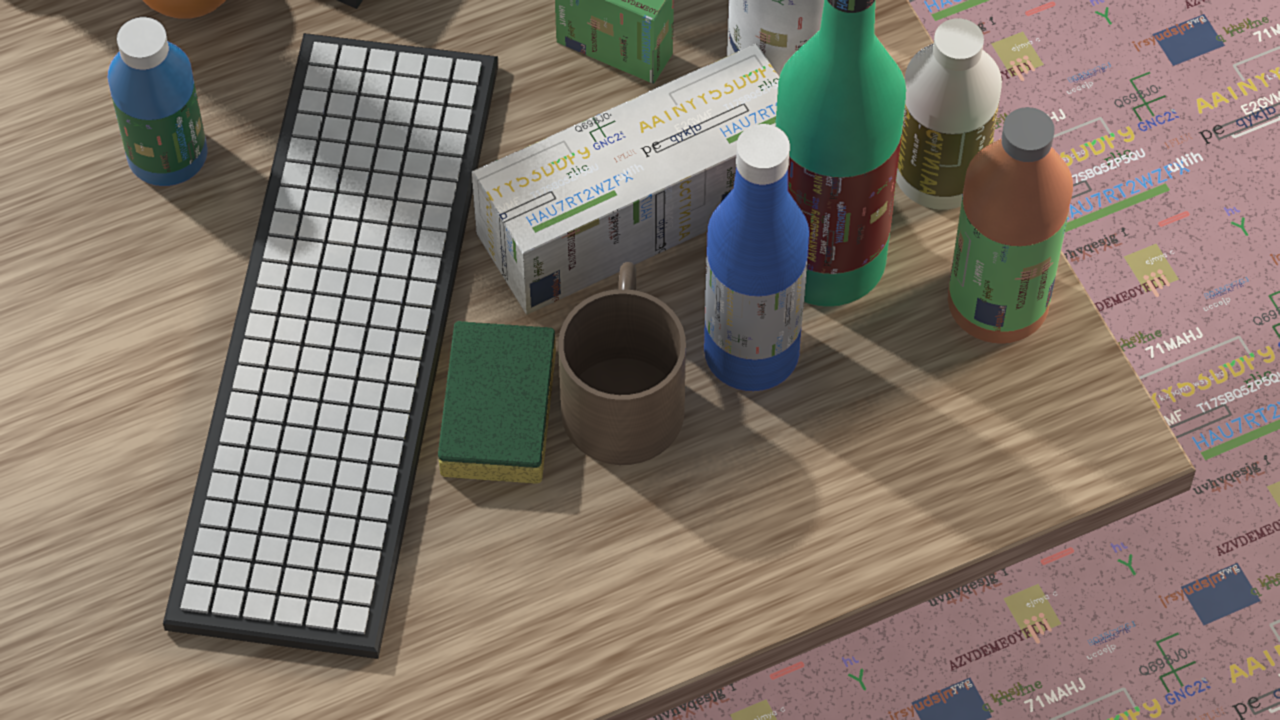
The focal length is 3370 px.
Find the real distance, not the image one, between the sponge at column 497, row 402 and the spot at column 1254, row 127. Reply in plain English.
It's about 1.28 meters.
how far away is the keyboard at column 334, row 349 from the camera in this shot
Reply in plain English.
2.10 meters, roughly.
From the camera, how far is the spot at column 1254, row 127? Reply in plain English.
Looks like 3.13 meters.
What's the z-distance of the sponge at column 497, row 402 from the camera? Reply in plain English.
It's roughly 2.07 meters from the lens.
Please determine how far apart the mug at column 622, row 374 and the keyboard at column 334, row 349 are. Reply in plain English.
The distance is about 0.18 meters.
